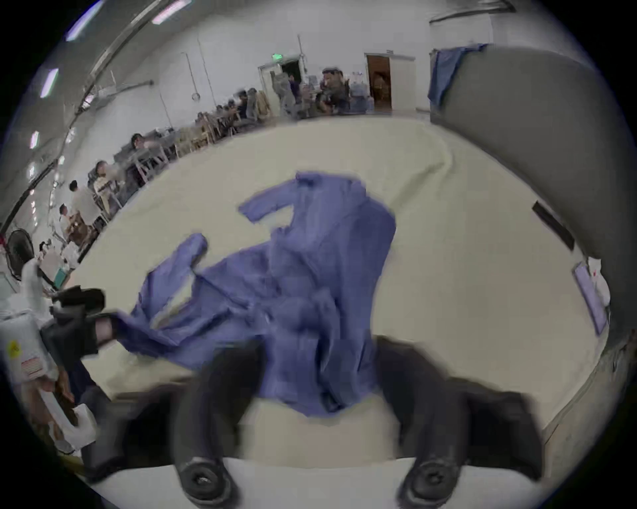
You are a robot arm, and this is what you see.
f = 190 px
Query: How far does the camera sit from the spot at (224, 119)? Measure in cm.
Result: 363.1
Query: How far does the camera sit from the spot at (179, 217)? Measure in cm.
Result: 41.8
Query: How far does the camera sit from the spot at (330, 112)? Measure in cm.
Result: 335.1
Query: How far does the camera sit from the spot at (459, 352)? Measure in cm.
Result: 14.4
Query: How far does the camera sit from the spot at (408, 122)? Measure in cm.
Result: 86.0
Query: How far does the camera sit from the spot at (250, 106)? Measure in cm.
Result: 341.6
